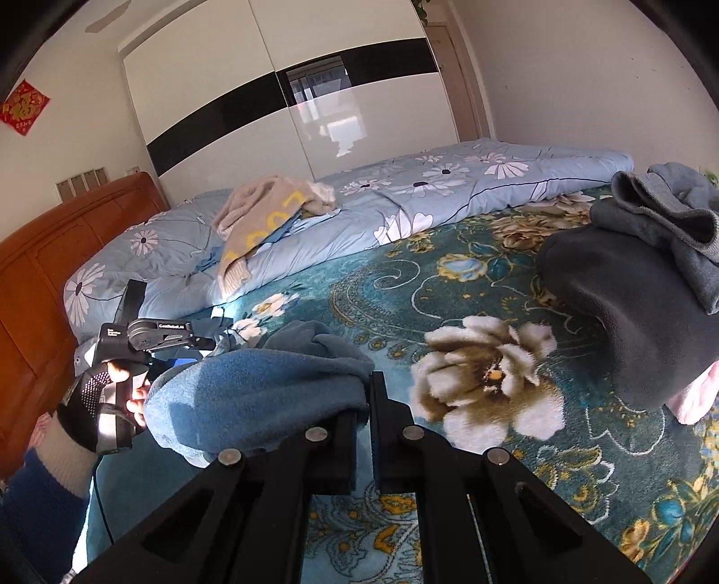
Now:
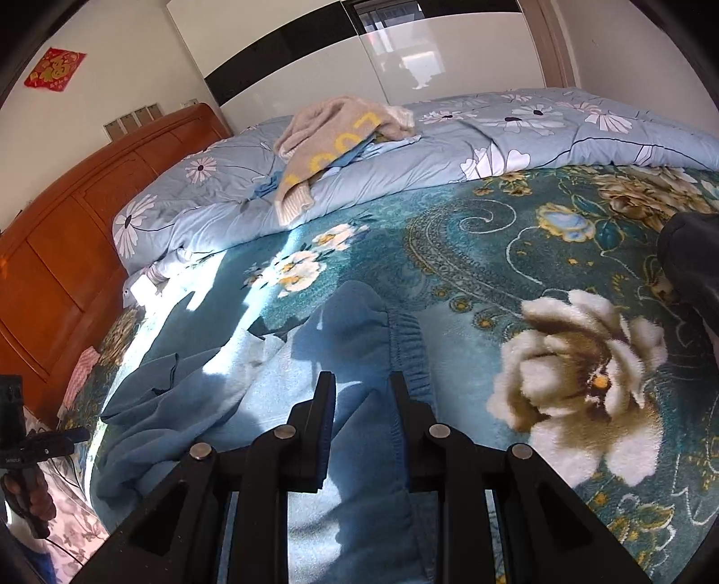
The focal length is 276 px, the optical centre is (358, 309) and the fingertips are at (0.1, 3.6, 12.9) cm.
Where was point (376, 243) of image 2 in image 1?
[307, 307]
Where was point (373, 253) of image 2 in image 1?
[304, 315]
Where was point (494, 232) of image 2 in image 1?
[401, 286]
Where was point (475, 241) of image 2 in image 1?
[386, 295]
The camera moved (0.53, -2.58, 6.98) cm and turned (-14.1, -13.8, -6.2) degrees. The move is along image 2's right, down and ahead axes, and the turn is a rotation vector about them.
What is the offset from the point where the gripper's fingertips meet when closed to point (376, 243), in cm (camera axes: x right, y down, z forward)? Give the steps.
In image 1: (307, 307)
Lens distortion: small
Corrected for the turn = (307, 307) rotated by (14.1, 13.8, 6.2) degrees = (378, 236)
Shift in y = 236 − 243 = -7 px, too small to triangulate
Depth by eye ≈ 36.0 cm
Right of the camera ≈ 2.4 cm
Down from the camera ≈ -8.8 cm
Offset = (right, down, depth) − fingertips = (2.4, -8.8, 36.0) − (0.1, 3.6, 12.9) = (2.3, -12.4, 23.1) cm
Between the fingers? no
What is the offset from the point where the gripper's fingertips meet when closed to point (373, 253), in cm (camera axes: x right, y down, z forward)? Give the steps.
In image 1: (304, 315)
Lens distortion: small
Corrected for the turn = (304, 315) rotated by (14.1, 13.8, 6.2) degrees = (374, 244)
Shift in y = 244 − 253 = -9 px, too small to triangulate
Depth by eye ≈ 34.7 cm
Right of the camera = (x − centre x) × depth ÷ focal length = (373 − 358) × 34.7 ÷ 276 = 1.9 cm
Down from the camera = (y − centre y) × depth ÷ focal length = (253 − 309) × 34.7 ÷ 276 = -7.0 cm
Offset = (right, down, depth) − fingertips = (1.9, -7.0, 34.7) − (0.1, 3.6, 12.9) = (1.8, -10.6, 21.8) cm
Between the fingers? no
